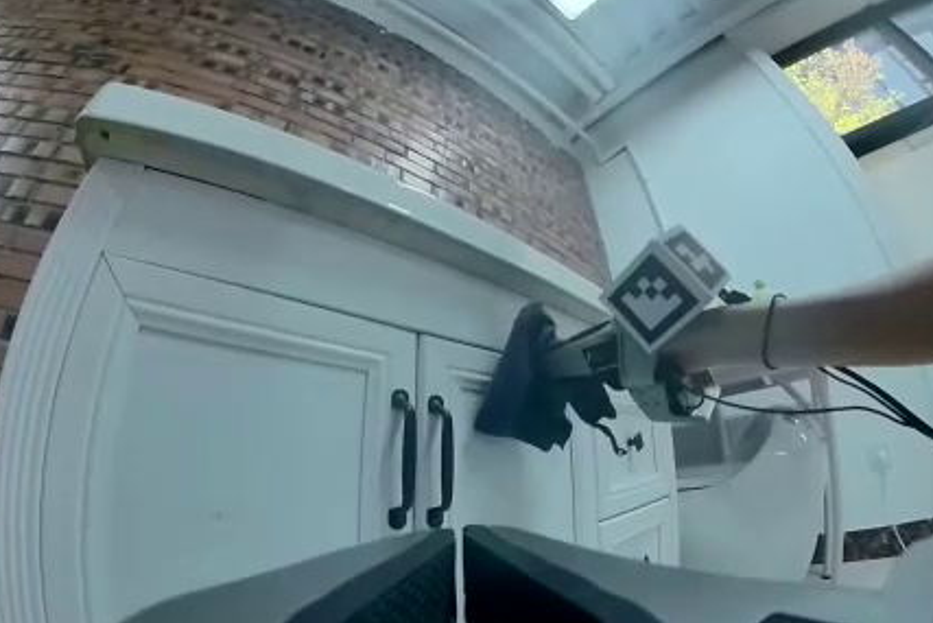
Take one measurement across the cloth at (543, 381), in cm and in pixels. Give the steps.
Actual size ≈ 13.6 cm
Endpoints: (500, 364), (615, 410)
Size in pixels = sqrt((615 - 500)^2 + (410 - 364)^2) = 124 px
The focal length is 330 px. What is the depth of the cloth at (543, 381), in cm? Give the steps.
Depth = focal length * actual size / size in pixels = 330 * 13.6 / 124 = 36.2 cm
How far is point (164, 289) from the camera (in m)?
0.206
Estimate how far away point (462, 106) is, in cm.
143.7
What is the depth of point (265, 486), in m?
0.225
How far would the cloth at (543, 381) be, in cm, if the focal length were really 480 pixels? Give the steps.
Depth = focal length * actual size / size in pixels = 480 * 13.6 / 124 = 52.6 cm
